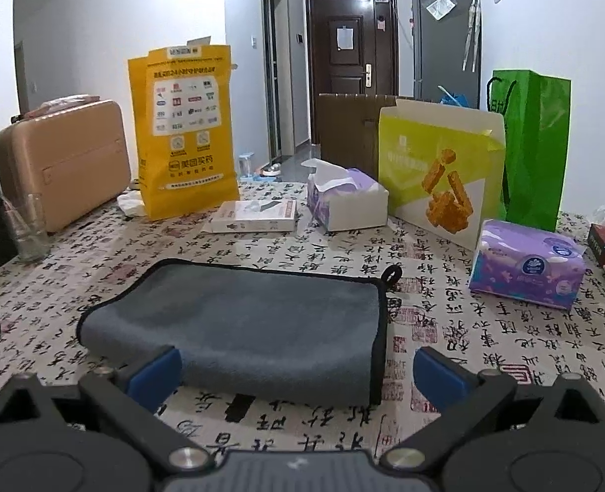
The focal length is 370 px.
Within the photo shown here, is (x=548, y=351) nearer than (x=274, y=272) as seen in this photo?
Yes

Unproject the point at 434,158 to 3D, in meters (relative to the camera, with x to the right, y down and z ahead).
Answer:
(0.193, -0.130, 0.509)

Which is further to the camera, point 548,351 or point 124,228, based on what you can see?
point 124,228

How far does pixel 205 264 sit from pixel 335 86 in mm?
4730

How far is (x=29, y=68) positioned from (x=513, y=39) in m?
4.715

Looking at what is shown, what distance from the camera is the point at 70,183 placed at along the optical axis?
63.4cm

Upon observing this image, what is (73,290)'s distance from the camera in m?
0.440

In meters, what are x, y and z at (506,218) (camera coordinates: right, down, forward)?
(0.319, -0.046, 0.516)

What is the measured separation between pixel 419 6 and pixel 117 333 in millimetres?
3246

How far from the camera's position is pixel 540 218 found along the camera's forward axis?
497 millimetres

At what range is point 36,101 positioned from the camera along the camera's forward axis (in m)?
3.241

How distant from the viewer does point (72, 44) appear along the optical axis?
2.835 meters

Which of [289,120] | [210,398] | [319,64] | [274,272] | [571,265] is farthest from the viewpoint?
[319,64]

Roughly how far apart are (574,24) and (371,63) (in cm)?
395.1

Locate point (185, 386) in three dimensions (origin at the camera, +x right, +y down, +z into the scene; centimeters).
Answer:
(-10.2, 12.2, 29.6)

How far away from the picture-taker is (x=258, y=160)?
3575mm

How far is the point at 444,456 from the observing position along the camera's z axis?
0.180 ft

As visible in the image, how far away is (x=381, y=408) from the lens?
269 millimetres

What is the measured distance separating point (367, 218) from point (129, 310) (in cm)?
37.3

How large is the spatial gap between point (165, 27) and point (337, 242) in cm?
305.1

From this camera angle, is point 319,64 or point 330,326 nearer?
point 330,326

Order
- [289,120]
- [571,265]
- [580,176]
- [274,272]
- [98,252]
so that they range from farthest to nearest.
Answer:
1. [289,120]
2. [580,176]
3. [98,252]
4. [274,272]
5. [571,265]

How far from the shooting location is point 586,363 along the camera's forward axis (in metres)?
0.278
